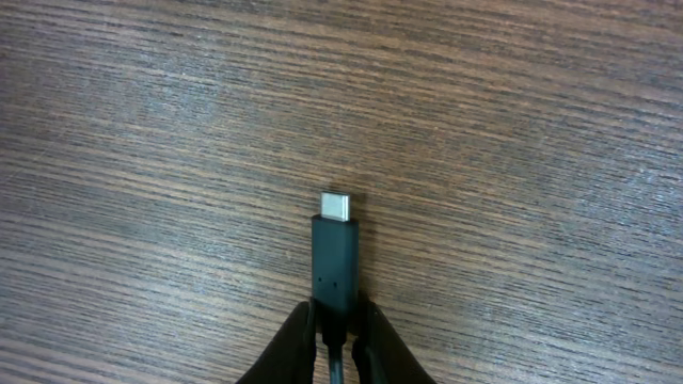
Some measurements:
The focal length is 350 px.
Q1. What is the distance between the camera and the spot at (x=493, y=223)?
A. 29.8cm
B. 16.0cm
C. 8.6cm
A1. C

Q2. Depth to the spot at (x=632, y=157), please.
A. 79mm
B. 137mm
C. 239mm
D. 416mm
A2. A

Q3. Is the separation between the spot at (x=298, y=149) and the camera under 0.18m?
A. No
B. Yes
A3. B

